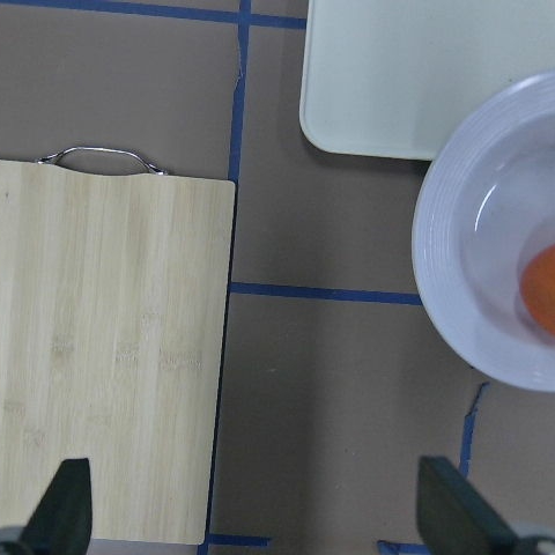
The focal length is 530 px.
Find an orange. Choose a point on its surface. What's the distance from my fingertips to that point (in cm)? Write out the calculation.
Where the fingertips would meet: at (249, 471), depth ≈ 16.0 cm
Orange: at (547, 280), depth ≈ 44.1 cm
Ahead = object depth - fingertip depth = 44.1 - 16.0 = 28.1 cm
Right of the fingertips ≈ 26.7 cm
Down from the fingertips ≈ -5.5 cm
Straight-line distance = sqrt(ahead^2 + right^2 + down^2) = sqrt(28.1^2 + 26.7^2 + (-5.5)^2) = 39.2 cm
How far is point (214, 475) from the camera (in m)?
0.50
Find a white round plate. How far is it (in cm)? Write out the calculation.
Position in the image: (496, 201)
Opposite edges: (493, 96), (493, 377)
Apparent size = 377 - 96 = 281 px
Actual size ≈ 22.0 cm
Depth = focal length * actual size / apparent size = 530 * 22.0 / 281 = 41.5 cm
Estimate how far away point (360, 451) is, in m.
0.50
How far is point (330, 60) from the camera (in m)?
0.47
